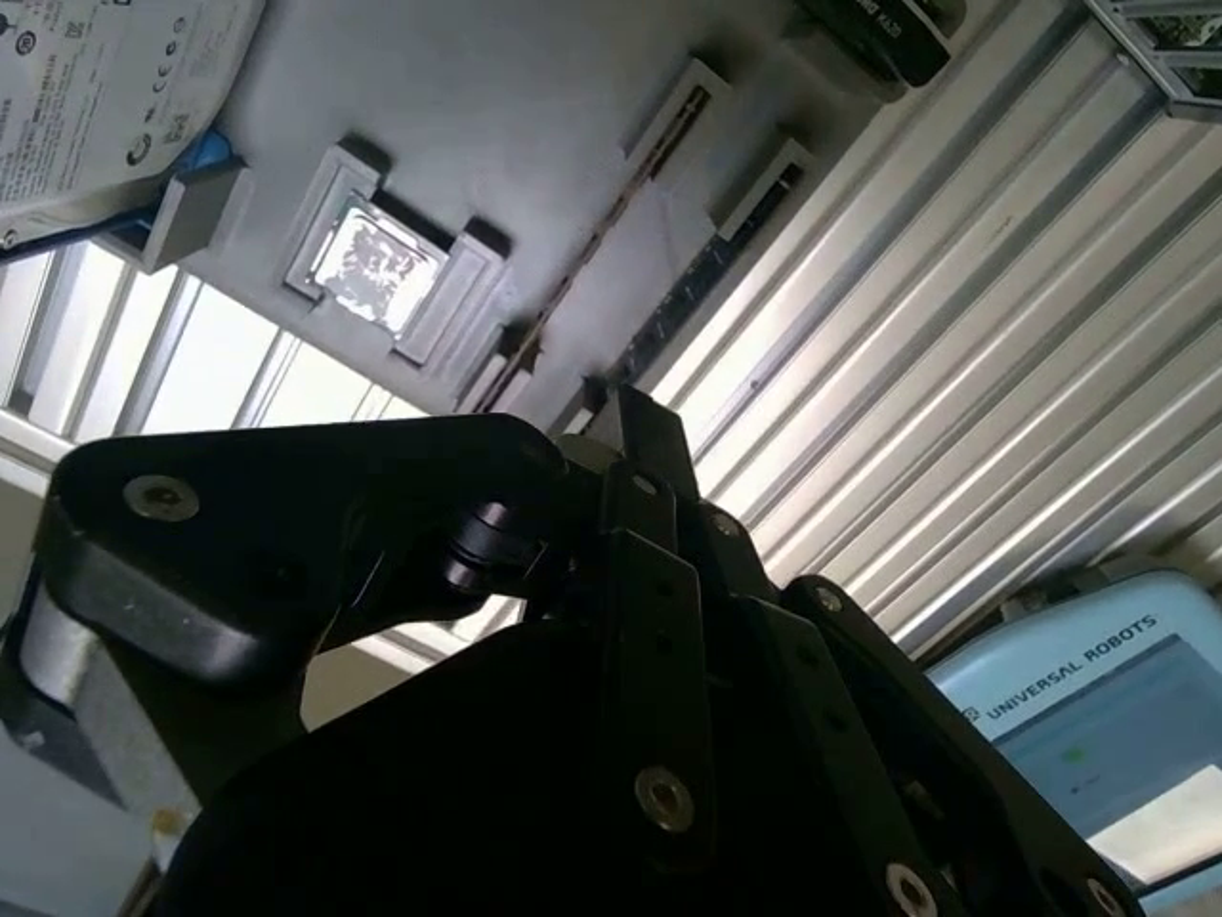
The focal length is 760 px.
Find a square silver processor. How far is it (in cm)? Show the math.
Location: (375, 266)
Opposite edges: (329, 236), (424, 299)
Size in pixels = sqrt((424 - 329)^2 + (299 - 236)^2) = 114 px
Actual size: about 3.7 cm
Depth = focal length * actual size / size in pixels = 760 * 3.7 / 114 = 24.7 cm
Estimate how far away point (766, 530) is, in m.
0.329
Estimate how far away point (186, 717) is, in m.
0.066
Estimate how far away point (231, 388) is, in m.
0.297
